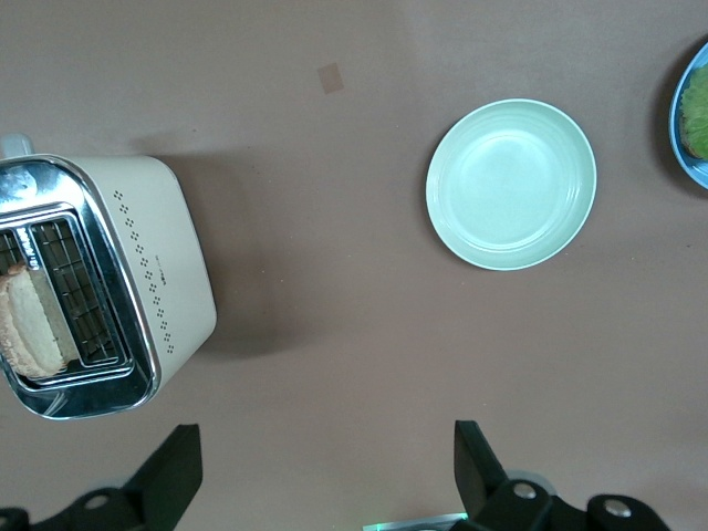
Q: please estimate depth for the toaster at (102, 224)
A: Approximately 371mm.
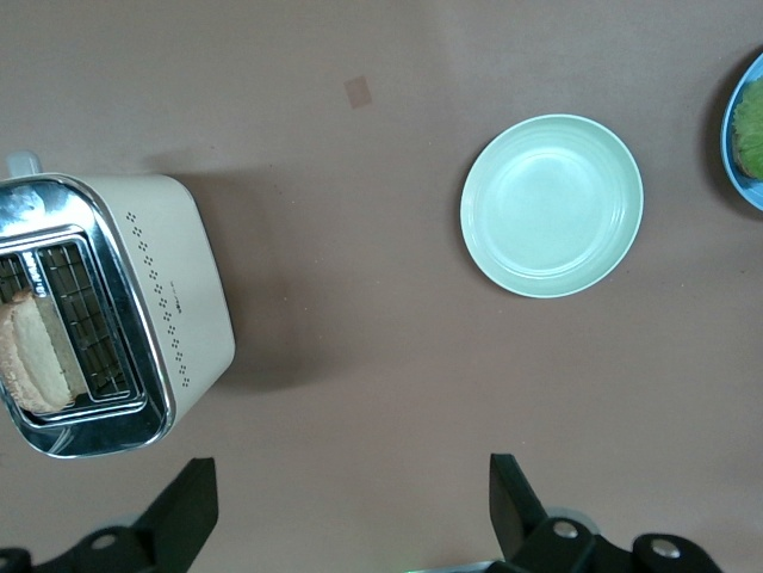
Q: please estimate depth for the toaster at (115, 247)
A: Approximately 373mm.
